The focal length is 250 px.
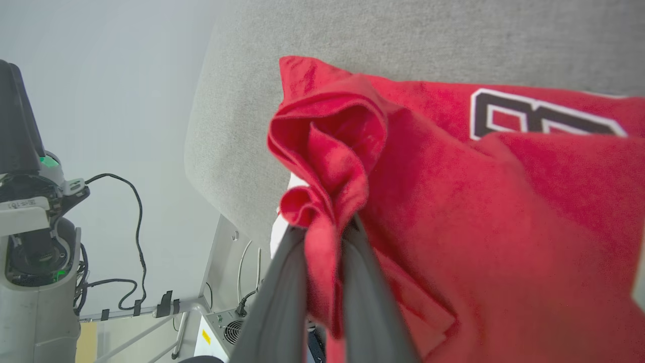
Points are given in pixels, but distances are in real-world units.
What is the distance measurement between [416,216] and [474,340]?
6.2 cm

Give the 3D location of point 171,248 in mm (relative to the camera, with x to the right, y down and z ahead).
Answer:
(-565, 262, 920)

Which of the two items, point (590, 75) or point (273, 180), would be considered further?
point (273, 180)

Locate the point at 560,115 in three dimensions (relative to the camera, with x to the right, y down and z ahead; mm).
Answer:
(110, -29, 109)

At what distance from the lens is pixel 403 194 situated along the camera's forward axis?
13.1cm

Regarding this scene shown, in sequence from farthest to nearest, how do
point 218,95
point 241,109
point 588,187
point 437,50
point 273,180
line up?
point 218,95 > point 241,109 > point 273,180 > point 437,50 > point 588,187

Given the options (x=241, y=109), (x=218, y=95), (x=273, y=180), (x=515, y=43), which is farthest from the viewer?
(x=218, y=95)

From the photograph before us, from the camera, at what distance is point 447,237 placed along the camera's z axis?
4.67 inches

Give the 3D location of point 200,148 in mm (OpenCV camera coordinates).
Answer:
(-216, -54, 442)

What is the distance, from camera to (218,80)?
416mm

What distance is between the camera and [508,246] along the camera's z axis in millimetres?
105

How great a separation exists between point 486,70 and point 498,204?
7.8 cm

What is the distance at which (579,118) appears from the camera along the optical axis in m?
0.10

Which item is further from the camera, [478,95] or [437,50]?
[437,50]

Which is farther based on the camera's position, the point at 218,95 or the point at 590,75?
the point at 218,95

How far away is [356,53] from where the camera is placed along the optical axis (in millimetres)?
203

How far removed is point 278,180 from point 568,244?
218 mm

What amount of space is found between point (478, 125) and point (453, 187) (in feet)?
0.13

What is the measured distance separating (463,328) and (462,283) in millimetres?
21

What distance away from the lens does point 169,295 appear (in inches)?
39.40

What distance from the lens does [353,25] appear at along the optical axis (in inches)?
8.24

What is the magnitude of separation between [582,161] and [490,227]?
44 mm

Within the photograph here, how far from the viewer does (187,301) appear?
107.0 centimetres
